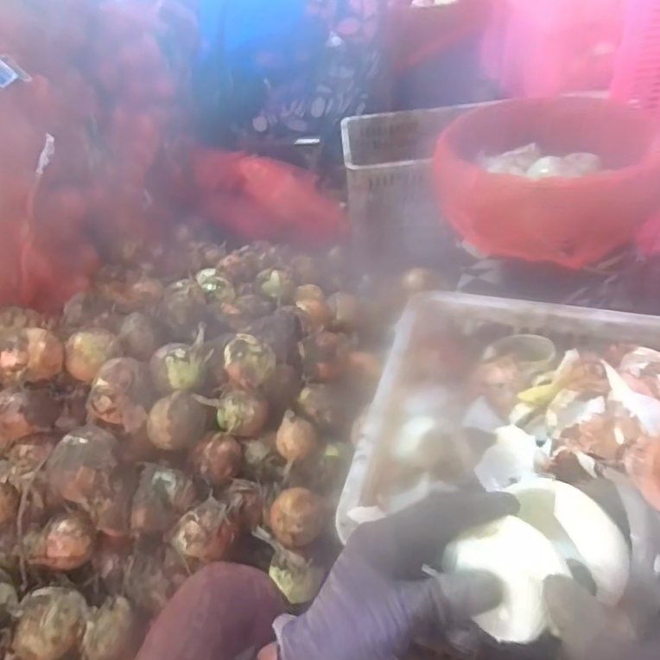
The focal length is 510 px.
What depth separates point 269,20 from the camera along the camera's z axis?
143.8 cm

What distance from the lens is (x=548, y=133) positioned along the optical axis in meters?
0.863

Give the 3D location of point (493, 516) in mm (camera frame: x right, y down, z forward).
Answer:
(97, 110, 301)

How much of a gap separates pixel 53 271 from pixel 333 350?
25.42 inches

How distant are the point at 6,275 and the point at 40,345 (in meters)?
0.232

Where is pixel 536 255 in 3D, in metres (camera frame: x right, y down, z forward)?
(0.283, -0.102, 0.698)

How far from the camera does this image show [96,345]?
2.535ft

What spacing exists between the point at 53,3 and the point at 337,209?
82.0 centimetres

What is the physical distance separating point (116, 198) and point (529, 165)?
3.380 ft

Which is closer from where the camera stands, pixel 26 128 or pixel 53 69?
pixel 26 128

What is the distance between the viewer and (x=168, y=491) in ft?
2.265

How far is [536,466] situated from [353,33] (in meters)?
1.478

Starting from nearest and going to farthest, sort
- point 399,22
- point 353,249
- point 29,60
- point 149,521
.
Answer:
point 149,521
point 29,60
point 353,249
point 399,22

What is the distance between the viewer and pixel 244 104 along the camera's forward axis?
1545 mm

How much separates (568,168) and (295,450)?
2.021 feet

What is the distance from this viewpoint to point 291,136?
158.2cm

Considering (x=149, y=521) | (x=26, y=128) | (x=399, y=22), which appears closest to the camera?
(x=149, y=521)

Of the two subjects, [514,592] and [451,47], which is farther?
[451,47]

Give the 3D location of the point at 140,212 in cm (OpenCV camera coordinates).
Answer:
(-54.0, -33.6, 145.0)

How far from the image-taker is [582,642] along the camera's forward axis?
0.238 meters

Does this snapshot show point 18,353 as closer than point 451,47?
Yes

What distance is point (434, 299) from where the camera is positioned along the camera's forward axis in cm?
65.8

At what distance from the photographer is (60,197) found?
1097mm
